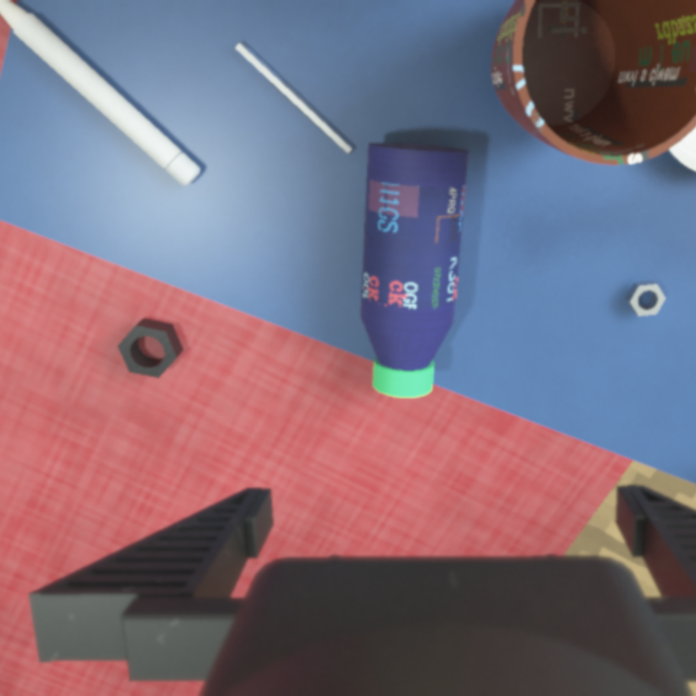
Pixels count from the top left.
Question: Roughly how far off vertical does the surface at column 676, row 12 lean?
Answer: 3°

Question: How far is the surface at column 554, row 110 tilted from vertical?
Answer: 90°

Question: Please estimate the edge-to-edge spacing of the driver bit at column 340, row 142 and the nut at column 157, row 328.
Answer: 124 millimetres

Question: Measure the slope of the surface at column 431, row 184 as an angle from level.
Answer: 14°

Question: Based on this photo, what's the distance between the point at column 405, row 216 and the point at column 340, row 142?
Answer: 58 millimetres

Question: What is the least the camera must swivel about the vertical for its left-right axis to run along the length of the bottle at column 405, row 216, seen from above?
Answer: 88°

